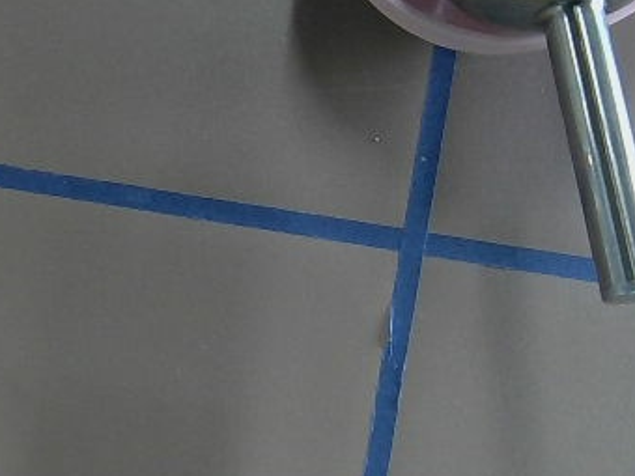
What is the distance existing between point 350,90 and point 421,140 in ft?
0.124

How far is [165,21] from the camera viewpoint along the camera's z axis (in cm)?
38.2

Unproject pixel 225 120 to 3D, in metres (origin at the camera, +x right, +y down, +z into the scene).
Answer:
(-0.040, -0.051, 0.378)

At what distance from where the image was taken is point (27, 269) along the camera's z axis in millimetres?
369

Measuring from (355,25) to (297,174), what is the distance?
70 millimetres

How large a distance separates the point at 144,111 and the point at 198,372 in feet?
0.381

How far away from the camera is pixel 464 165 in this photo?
37.7 centimetres

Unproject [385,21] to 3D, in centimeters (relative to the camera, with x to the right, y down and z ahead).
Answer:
(2.9, -9.4, 38.5)

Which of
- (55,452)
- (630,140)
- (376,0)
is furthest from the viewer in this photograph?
(55,452)

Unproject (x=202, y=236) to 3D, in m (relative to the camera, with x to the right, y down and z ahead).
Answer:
(-0.050, -0.001, 0.372)

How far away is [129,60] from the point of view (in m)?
0.380

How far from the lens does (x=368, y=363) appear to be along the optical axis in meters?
0.367

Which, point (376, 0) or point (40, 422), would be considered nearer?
point (376, 0)

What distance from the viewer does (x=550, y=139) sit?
0.379 m

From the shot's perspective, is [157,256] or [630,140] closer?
[630,140]

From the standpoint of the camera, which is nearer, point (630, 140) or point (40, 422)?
point (630, 140)

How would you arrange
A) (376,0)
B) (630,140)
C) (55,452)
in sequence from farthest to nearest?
1. (55,452)
2. (376,0)
3. (630,140)

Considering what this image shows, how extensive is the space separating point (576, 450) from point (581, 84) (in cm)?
16.6

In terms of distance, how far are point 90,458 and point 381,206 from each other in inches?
6.50

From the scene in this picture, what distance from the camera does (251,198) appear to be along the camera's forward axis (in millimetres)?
374

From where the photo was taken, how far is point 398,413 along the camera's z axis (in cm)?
36.5

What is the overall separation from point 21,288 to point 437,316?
0.590 ft

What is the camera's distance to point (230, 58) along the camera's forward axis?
381 millimetres
